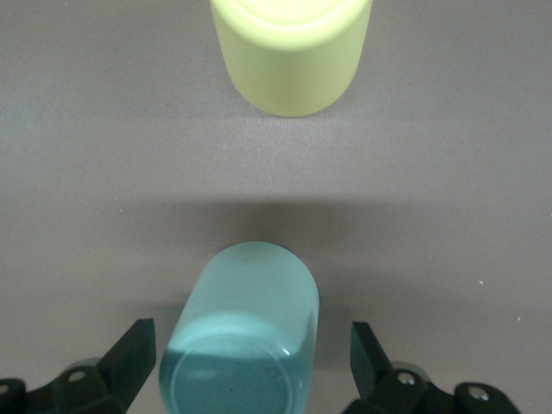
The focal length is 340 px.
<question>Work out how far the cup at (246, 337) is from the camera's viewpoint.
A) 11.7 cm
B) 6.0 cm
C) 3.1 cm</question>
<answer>A)</answer>
